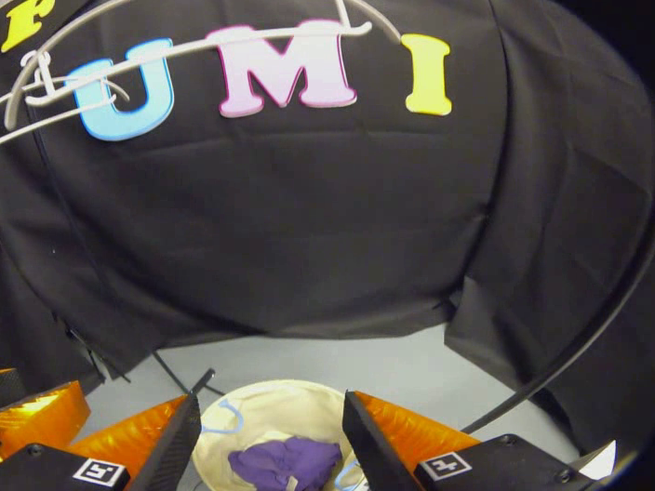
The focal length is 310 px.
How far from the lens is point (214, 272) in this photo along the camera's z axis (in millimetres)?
908

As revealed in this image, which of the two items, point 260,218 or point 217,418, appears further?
point 260,218

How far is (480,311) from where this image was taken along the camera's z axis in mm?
1088

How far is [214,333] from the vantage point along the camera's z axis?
1.153 m

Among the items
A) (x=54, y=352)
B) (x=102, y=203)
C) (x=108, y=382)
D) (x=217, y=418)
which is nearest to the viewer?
(x=217, y=418)

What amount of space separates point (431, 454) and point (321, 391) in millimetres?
563

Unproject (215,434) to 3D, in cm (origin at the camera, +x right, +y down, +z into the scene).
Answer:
(-22.7, 47.8, 50.2)

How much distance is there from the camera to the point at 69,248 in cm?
70.9

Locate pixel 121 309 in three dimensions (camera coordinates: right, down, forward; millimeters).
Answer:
(-773, 269, 910)

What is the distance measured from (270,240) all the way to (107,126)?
599 mm

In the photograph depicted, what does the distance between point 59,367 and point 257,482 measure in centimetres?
108.5

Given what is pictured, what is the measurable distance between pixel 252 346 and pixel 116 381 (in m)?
0.682

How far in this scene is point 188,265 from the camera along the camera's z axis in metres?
0.867

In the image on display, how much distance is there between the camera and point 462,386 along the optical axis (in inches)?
38.90

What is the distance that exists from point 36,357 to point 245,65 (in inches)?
57.60

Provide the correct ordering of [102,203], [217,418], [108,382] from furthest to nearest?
[108,382]
[102,203]
[217,418]

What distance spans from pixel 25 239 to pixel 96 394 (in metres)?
0.854

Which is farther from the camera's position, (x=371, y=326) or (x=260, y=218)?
(x=371, y=326)

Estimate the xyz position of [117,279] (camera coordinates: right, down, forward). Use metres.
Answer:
(-0.717, 0.124, 0.838)

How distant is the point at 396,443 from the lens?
9.1cm

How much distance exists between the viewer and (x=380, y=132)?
726 mm

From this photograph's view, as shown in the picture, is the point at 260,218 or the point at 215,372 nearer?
the point at 260,218

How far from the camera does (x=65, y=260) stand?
0.726 meters
